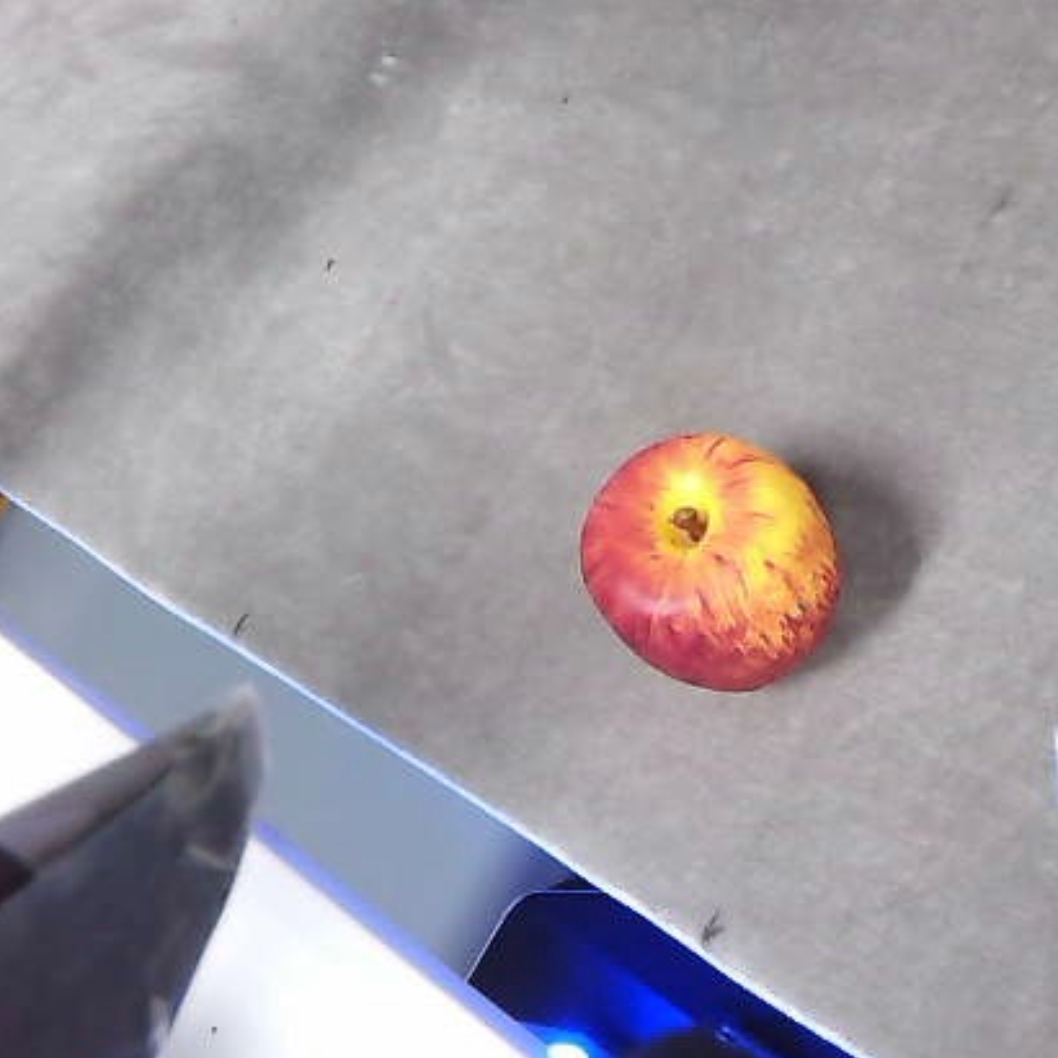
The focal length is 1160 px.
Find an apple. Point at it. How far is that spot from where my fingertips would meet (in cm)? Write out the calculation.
Where the fingertips would meet: at (669, 731), depth ≈ 13.4 cm
Apple: at (710, 561), depth ≈ 31.3 cm
Ahead = object depth - fingertip depth = 31.3 - 13.4 = 17.9 cm
Right of the fingertips ≈ 1.1 cm
Down from the fingertips ≈ -1.1 cm
Distance = √(ahead² + right² + down²) = √(17.9² + 1.1² + (-1.1)²) = 18.0 cm
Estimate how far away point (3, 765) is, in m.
0.459
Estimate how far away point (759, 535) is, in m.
0.311
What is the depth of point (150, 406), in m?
0.509
